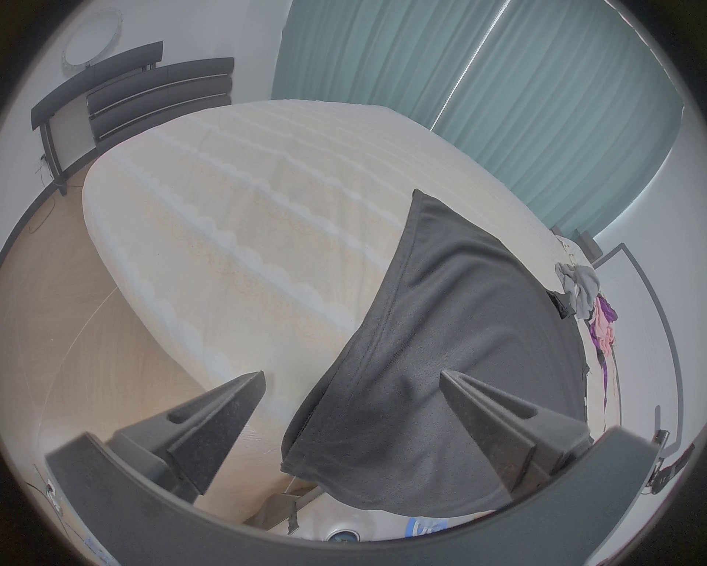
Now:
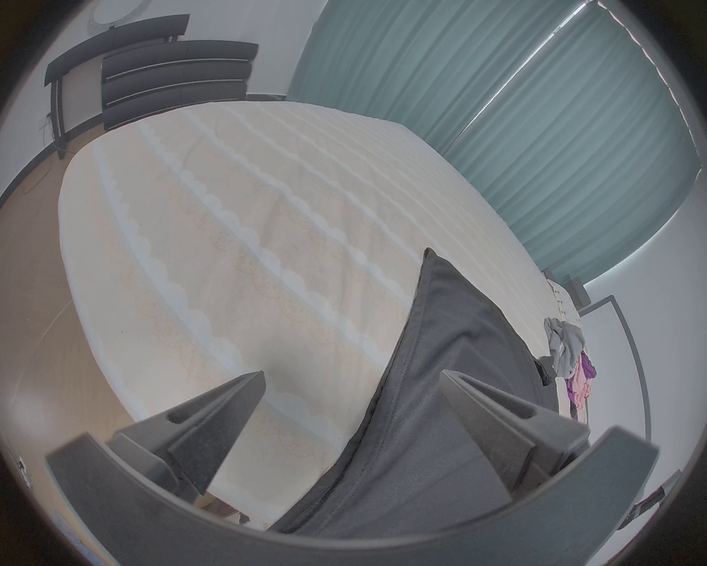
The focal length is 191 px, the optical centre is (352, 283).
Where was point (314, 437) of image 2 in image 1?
[328, 320]
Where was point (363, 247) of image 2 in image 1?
[356, 189]
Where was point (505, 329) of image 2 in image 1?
[507, 259]
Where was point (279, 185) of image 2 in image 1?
[280, 154]
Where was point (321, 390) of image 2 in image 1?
[331, 281]
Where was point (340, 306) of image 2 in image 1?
[341, 224]
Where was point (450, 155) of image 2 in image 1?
[437, 128]
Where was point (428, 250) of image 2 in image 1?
[415, 190]
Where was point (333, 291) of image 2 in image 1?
[334, 215]
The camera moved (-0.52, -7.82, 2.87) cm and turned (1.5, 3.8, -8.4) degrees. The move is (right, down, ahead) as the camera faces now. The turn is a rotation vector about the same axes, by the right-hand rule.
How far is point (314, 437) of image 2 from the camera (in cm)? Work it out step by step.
Same point in image 1: (328, 320)
Lens distortion: too large to triangulate
Estimated depth ≈ 10.8 cm
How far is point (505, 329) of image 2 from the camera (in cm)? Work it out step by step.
Same point in image 1: (507, 259)
Lens distortion: too large to triangulate
Estimated depth ≈ 28.1 cm
